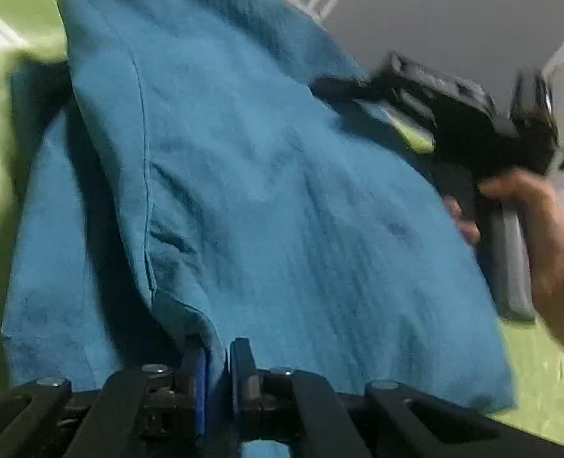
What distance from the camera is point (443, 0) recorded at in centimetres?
209.0

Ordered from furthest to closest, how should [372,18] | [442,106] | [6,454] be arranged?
[372,18]
[442,106]
[6,454]

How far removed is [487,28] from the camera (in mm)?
2279

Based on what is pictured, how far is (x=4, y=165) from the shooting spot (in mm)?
265

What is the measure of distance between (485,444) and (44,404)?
8.0cm

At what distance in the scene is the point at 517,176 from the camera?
0.30 m

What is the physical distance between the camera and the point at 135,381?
3.81 inches

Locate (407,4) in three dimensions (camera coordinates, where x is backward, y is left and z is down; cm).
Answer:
(-205.6, -63.6, -107.4)

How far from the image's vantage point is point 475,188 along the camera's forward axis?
1.012 ft

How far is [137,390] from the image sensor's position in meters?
0.09

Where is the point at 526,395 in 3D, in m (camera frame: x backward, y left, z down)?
(-0.595, -0.363, 0.235)

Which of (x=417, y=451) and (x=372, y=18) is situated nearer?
(x=417, y=451)

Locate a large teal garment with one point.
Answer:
[242, 192]

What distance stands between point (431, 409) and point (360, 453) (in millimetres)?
24

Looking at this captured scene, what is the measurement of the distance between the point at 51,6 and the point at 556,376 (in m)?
0.89

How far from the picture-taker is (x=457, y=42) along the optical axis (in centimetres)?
228.4

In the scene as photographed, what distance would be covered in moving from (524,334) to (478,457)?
74.1 cm

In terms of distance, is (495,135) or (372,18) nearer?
(495,135)
